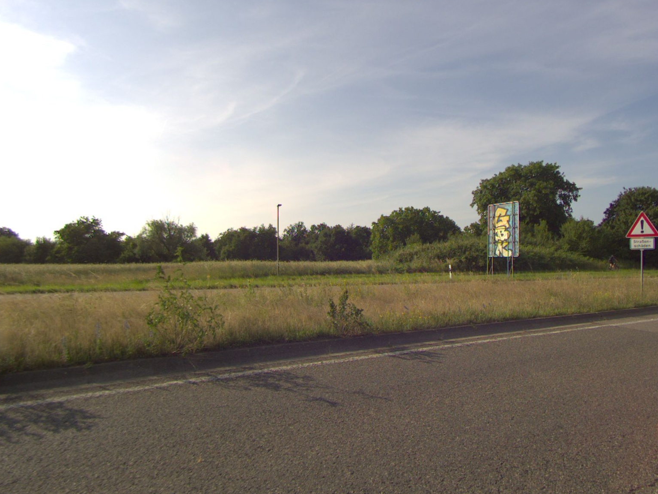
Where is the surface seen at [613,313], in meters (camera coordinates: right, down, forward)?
(6.53, 1.46, 9.50)

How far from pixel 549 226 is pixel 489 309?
62.6 meters

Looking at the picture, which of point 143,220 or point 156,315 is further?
point 143,220

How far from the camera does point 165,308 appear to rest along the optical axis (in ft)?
17.9

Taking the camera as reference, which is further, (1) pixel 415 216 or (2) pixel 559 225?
(1) pixel 415 216

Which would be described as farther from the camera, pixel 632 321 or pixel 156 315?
pixel 632 321

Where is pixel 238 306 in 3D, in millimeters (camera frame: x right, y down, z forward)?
(-1386, 869, 6477)

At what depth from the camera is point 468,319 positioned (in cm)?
767

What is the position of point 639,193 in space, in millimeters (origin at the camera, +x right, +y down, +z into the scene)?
(40679, -6664, 54110)

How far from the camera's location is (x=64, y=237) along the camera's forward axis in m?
74.0

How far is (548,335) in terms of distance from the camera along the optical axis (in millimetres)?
7104

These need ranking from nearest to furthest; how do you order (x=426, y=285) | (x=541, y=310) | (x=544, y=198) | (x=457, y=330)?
(x=457, y=330) → (x=541, y=310) → (x=426, y=285) → (x=544, y=198)

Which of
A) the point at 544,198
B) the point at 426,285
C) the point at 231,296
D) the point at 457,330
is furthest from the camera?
the point at 544,198

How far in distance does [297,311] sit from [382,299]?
204 centimetres

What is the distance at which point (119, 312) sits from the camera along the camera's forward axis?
19.6 feet

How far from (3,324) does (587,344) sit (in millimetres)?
7942

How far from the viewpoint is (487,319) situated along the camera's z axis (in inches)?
310

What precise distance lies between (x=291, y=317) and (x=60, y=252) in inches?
3133

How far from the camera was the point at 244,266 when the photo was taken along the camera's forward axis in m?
29.8

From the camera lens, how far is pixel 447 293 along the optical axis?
360 inches

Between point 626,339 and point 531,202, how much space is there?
61202 millimetres

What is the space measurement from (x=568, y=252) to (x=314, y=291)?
1797 inches

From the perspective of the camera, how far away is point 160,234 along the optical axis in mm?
71224
